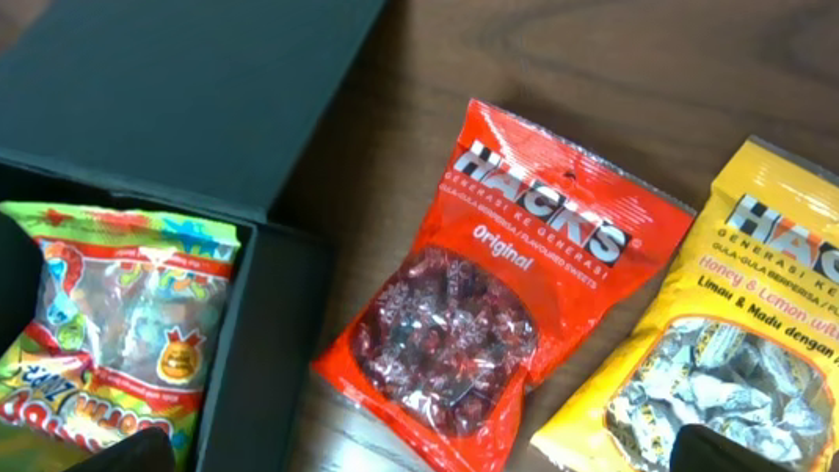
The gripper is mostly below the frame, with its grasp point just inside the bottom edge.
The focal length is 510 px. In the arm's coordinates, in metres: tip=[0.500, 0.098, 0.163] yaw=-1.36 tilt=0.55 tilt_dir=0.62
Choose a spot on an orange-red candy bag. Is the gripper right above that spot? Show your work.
Orange-red candy bag: pixel (549, 234)
Spot straight below the gripper: (488, 378)
Gap right in the image ≈ 0.027 m
Gap up in the image ≈ 0.066 m
Image right, in the arm's axes = (cos(yaw), sin(yaw)) = (cos(-1.36), sin(-1.36)) = (0.209, -0.978)
Image up, in the arm's axes = (-sin(yaw), cos(yaw)) = (0.978, 0.209)
Move = gap right × image right + gap up × image up = 0.027 × (0.209, -0.978) + 0.066 × (0.978, 0.209) = (0.070, -0.013) m
Target = tip + move = (0.500, 0.098) + (0.070, -0.013) = (0.570, 0.085) m
Length of the move = √(0.070² + (-0.013)²) = 0.071 m
Lined up (within 0.02 m)? 0.071 ≥ 0.02, so no
